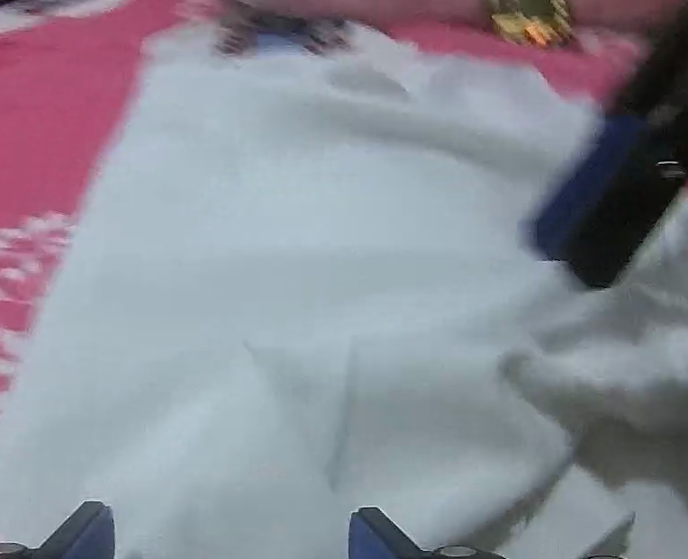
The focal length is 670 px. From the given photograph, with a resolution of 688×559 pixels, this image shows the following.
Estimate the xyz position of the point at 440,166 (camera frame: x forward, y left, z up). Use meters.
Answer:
(0.321, -0.047, 0.055)

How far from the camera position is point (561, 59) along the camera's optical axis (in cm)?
49.5

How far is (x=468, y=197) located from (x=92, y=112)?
28.3 cm

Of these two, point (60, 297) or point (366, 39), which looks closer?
point (60, 297)

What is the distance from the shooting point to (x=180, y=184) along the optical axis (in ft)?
1.04

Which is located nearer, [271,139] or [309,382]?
[309,382]

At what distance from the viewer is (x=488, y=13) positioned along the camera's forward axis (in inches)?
21.19

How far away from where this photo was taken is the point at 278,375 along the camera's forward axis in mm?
232

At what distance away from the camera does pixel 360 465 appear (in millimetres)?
210

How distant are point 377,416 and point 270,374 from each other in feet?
0.13

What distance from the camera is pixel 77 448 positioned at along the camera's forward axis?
0.670 feet

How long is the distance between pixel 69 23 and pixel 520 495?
0.66 m

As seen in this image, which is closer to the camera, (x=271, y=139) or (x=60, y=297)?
(x=60, y=297)

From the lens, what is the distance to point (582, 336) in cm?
25.1

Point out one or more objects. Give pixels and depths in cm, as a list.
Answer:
- white garment (275, 274): 27.0 cm
- pink floral bedspread (13, 67): 55.3 cm

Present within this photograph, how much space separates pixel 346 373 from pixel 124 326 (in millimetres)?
86

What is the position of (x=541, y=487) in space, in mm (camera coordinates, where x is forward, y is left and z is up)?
(205, -66, -65)

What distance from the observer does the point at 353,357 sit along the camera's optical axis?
23.7cm
